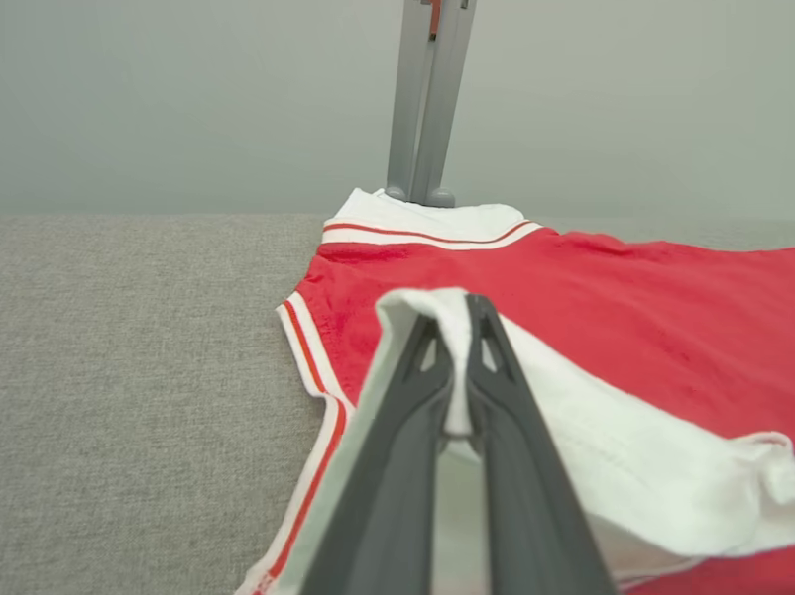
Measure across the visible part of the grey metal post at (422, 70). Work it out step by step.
True size ≈ 7.6 cm
Edges: (398, 67), (461, 75)
Apparent size = √((461 - 398)² + (75 - 67)²) = 64 px
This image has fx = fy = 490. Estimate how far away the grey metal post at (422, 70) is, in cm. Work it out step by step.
Depth = focal length · true size / apparent size = 490 · 7.6 / 64 = 58.2 cm
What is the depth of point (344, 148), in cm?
60.6
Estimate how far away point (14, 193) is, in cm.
54.0
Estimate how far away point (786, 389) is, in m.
0.253
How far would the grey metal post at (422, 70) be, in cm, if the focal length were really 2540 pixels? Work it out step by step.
Depth = focal length · true size / apparent size = 2540 · 7.6 / 64 = 301.6 cm
